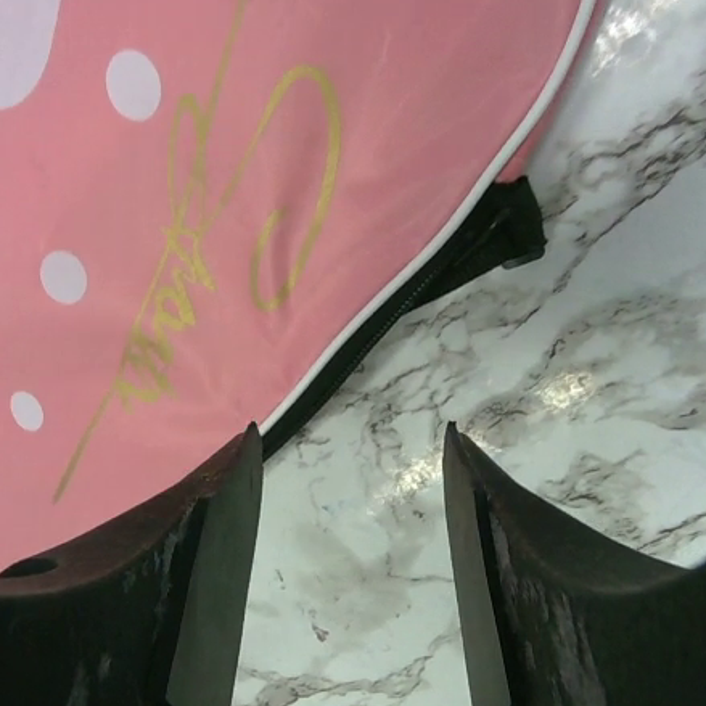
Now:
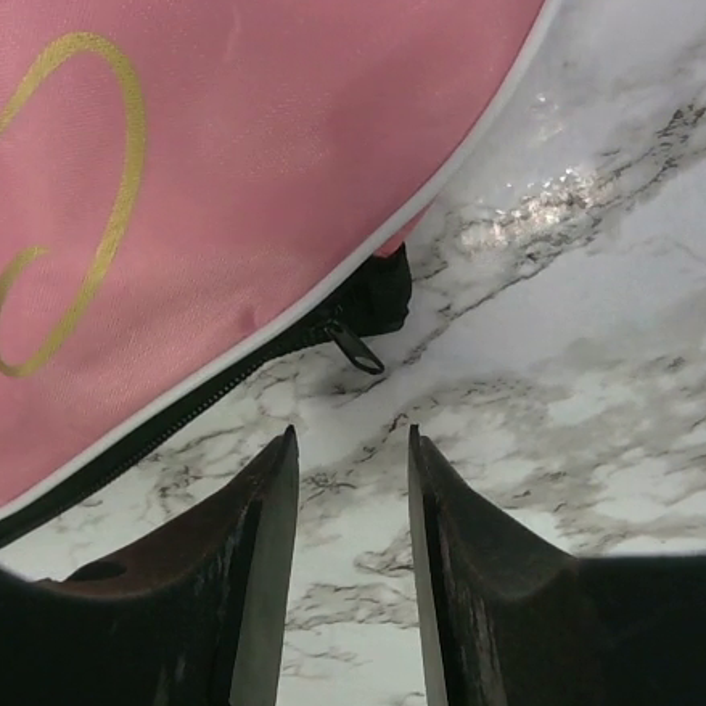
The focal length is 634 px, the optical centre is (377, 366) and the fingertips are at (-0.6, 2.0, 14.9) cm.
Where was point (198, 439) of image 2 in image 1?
[396, 378]
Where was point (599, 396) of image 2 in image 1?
out of view
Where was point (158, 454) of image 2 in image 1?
[366, 393]
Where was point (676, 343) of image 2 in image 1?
out of view
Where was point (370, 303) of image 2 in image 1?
[510, 234]
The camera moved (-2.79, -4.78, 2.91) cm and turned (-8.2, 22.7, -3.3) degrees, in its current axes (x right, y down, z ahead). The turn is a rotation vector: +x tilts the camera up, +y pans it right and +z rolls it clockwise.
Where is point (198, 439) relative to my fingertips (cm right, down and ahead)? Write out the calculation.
In image 1: (396, 378)
Lens distortion: small
Without the rotation = (396, 378) rotated by (8.2, -22.7, 3.3) degrees = (135, 277)
Shift in y = 277 - 439 = -162 px
Pixels from centre = 277 - 366 = -89 px
Depth = (focal length * move down - pixels from centre * move ahead) / shift = (634 * (-4.78) - (-89) * 2.91) / (-162) = (-3030.52 - (-258.99)) / (-162) = -2771.53 / (-162) = 17.1 cm
Right of the camera = (x - centre x) * depth / focal length = (198 - 377) * 17.1 / 634 = -4.8 cm
Down from the camera = (y - centre y) * depth / focal length = (439 - 366) * 17.1 / 634 = 2.0 cm
Offset = (right, down, depth) - fingertips = (-4.8, 2.0, 17.1) - (-0.6, 2.0, 14.9) = (-4.2, 0.0, 2.2) cm
Would the fingertips close on that exact spot? maybe
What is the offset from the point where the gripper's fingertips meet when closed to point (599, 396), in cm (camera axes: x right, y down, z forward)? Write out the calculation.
In image 1: out of view, so can't triangulate
Estimated depth: about 16.4 cm
Right of the camera = (x - centre x) * depth / focal length = (599 - 377) * 16.4 / 634 = 5.7 cm
Down from the camera = (y - centre y) * depth / focal length = (396 - 366) * 16.4 / 634 = 0.8 cm
Offset = (right, down, depth) - fingertips = (5.7, 0.8, 16.4) - (-0.6, 2.0, 14.9) = (6.3, -1.2, 1.5) cm
Would the fingertips close on that exact spot? no
